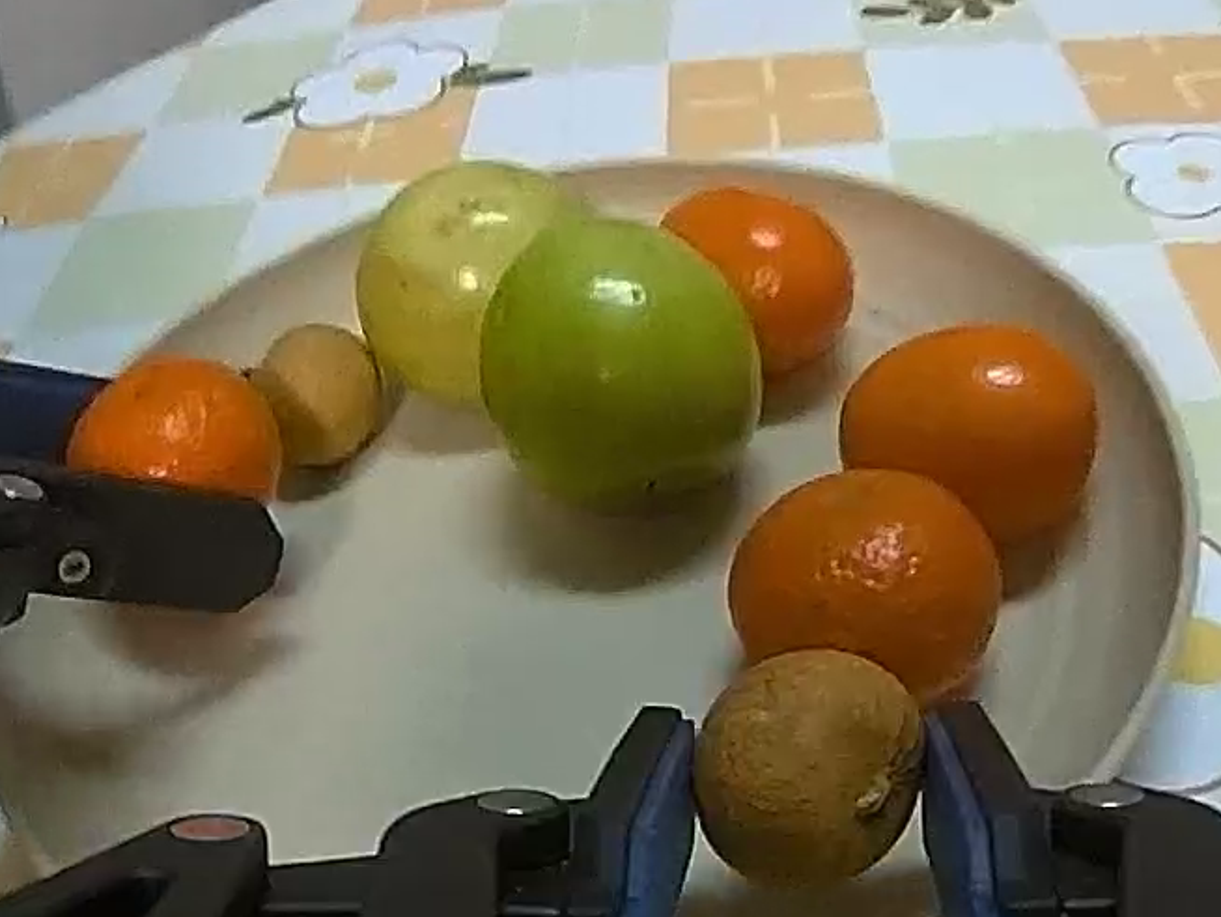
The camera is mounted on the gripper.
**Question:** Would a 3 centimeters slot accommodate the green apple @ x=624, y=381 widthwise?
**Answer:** No

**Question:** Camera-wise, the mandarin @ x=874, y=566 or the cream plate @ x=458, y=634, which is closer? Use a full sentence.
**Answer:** Of the mandarin @ x=874, y=566 and the cream plate @ x=458, y=634, the shallower in depth is the mandarin.

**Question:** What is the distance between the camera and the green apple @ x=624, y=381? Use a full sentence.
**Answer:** The green apple @ x=624, y=381 appears at a camera distance of 21.1 centimeters.

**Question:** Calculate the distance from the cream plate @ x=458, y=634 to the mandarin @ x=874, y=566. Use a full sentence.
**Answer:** The Euclidean distance from the cream plate @ x=458, y=634 to the mandarin @ x=874, y=566 measures 7.7 centimeters.

